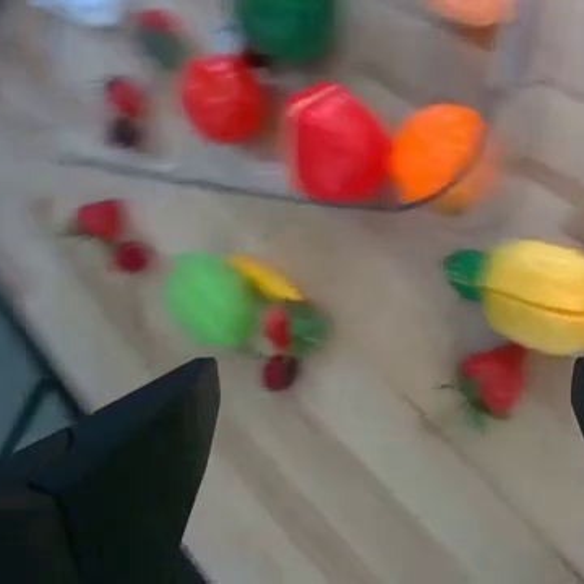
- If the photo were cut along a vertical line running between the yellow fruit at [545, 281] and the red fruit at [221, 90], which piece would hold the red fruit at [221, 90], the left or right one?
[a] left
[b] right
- [a] left
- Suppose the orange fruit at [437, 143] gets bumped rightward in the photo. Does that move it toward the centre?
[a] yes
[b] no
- [b] no
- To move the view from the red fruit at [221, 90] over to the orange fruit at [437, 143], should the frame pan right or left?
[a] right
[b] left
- [a] right
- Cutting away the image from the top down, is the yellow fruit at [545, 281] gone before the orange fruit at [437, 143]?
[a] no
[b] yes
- [a] no
